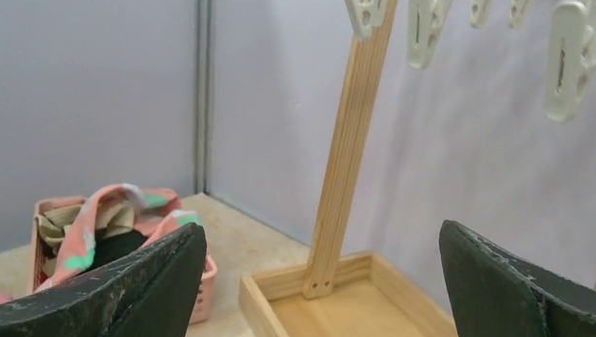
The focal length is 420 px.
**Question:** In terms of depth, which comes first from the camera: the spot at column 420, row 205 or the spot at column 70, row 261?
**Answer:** spot at column 70, row 261

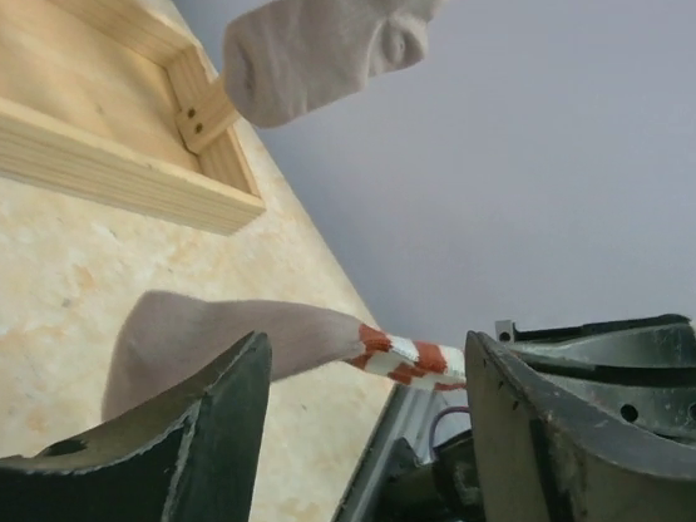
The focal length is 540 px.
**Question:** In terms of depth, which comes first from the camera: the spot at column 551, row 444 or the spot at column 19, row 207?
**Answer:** spot at column 551, row 444

